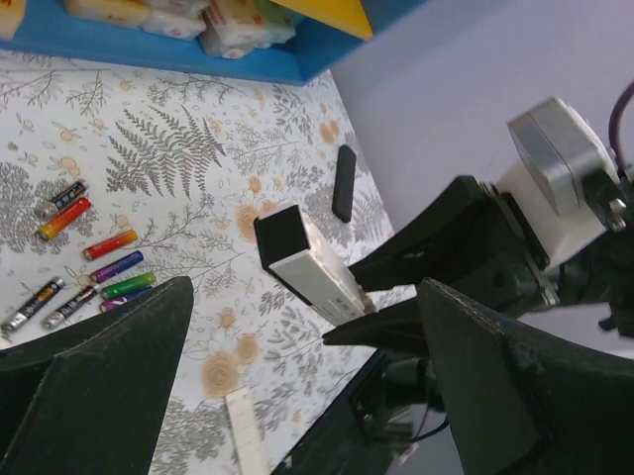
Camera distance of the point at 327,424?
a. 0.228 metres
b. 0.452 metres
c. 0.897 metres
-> b
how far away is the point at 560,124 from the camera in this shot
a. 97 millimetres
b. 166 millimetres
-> b
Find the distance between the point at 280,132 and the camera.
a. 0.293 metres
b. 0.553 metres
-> b
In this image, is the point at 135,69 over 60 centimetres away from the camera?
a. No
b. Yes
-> a
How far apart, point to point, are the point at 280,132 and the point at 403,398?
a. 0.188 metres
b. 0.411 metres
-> b
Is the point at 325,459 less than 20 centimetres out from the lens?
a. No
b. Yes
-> a
